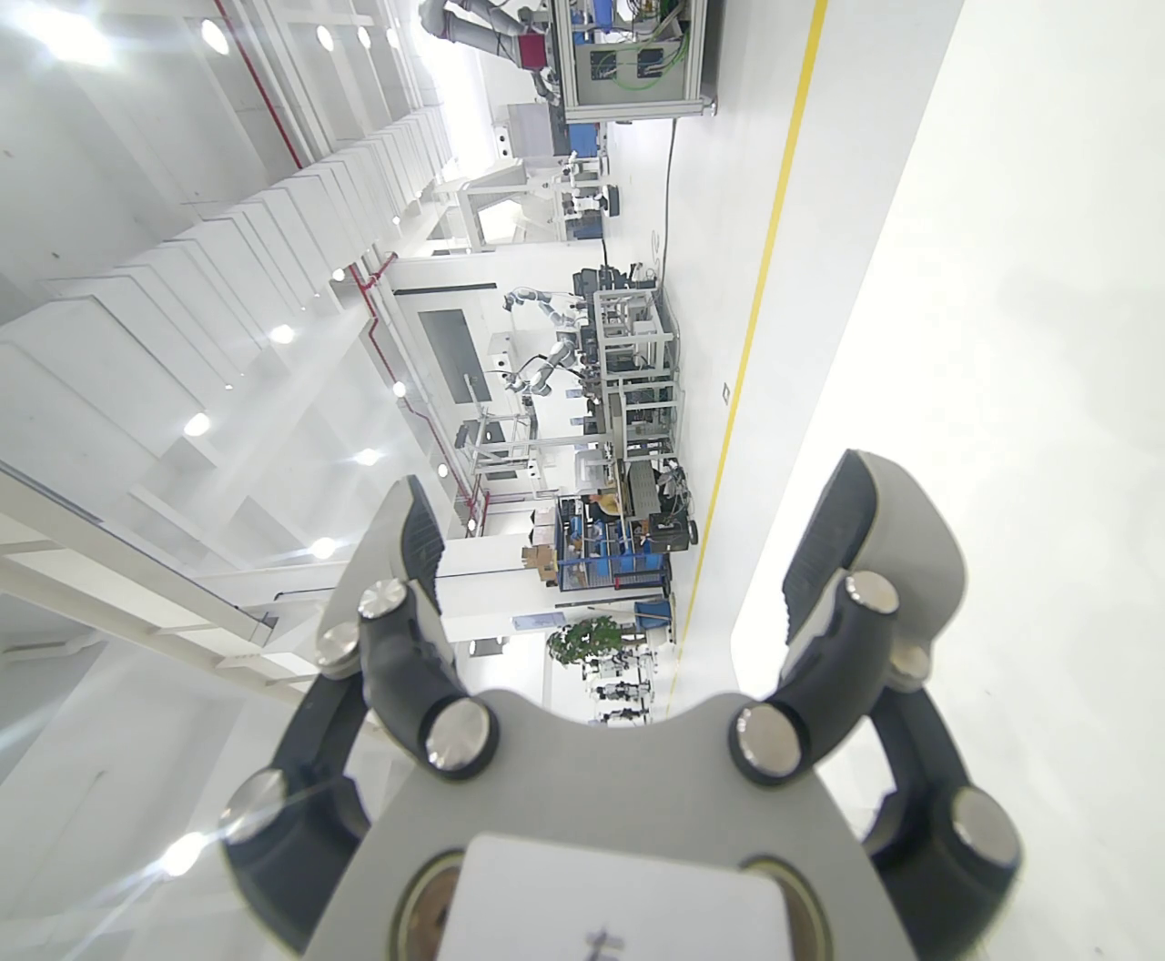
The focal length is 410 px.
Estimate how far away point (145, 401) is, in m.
3.368
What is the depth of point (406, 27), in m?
5.618
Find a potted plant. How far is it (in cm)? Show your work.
Location: (582, 636)
Edge pixels: (549, 651), (623, 628)
Apparent size = √((623 − 549)² + (651 − 628)²) = 77 px
Actual size ≈ 116.5 cm
Depth = focal length × actual size ÷ apparent size = 410 × 116.5 ÷ 77 = 620.3 cm
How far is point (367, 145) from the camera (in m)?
4.955
